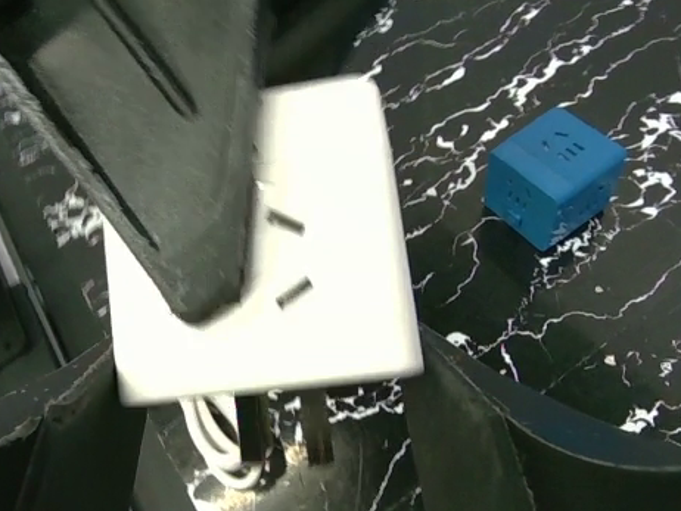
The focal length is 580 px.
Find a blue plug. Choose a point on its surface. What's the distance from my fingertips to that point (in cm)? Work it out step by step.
Where the fingertips would meet: at (274, 336), depth ≈ 14.9 cm
Blue plug: at (552, 174), depth ≈ 35.5 cm
Ahead = object depth − fingertip depth = 35.5 − 14.9 = 20.6 cm
Right of the fingertips ≈ 16.9 cm
Down from the fingertips ≈ -7.3 cm
Total distance = √(ahead² + right² + down²) = √(20.6² + 16.9² + (-7.3)²) = 27.6 cm
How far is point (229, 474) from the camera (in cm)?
35.5
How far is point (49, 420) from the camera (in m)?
0.086
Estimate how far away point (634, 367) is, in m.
0.341
